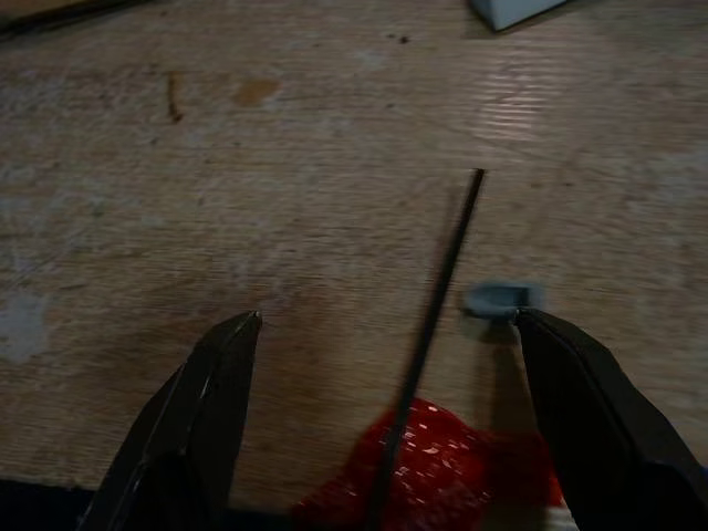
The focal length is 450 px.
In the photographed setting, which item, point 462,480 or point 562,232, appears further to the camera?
point 562,232

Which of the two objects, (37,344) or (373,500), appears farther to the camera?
(37,344)

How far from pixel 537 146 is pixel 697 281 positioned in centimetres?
5.5

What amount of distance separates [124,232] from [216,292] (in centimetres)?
3.6

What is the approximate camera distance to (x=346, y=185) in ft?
0.442

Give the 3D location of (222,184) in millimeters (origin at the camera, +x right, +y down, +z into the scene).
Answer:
(-40, -23, 139)

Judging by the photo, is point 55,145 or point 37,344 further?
point 55,145

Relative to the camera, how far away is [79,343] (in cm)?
12.1

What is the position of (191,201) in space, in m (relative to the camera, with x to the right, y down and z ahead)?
(-0.049, -0.017, 0.137)

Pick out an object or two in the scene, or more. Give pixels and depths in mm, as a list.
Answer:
- thin black stick (433, 316): 117 mm
- tiny grey chip (500, 300): 117 mm
- small red scrap (443, 470): 96 mm

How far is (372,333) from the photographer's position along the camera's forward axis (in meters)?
0.116

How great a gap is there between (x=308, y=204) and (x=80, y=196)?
7.3 centimetres

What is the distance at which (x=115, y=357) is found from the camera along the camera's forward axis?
0.392 feet

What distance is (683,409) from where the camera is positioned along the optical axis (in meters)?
0.102

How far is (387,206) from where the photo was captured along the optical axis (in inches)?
5.15

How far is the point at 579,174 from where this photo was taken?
0.425ft

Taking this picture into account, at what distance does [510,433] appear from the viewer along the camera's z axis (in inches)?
3.92

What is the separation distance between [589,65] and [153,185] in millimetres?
145
